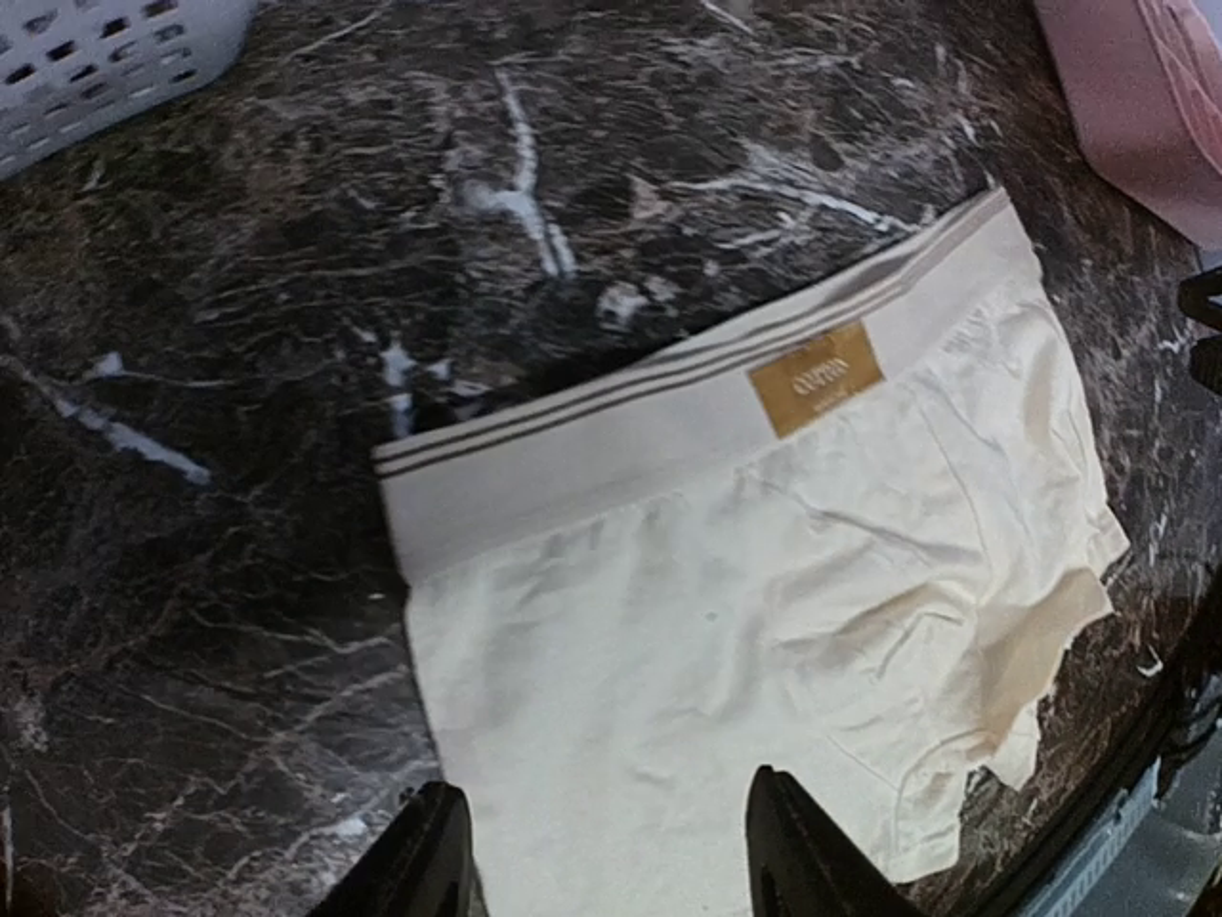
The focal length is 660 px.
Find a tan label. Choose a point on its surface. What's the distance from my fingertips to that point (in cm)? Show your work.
Where the fingertips would meet: pixel (610, 808), depth ≈ 9.2 cm
Tan label: pixel (799, 386), depth ≈ 20.2 cm
Forward = object depth − fingertip depth = 20.2 − 9.2 = 11.0 cm
Right of the fingertips ≈ 6.3 cm
Down from the fingertips ≈ -7.8 cm
Distance = √(forward² + right² + down²) = √(11.0² + 6.3² + (-7.8)²) = 14.9 cm
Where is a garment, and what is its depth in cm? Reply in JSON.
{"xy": [812, 543], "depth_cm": 20.7}
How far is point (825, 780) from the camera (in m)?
0.208
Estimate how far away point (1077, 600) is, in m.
0.244
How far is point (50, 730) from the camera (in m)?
0.124
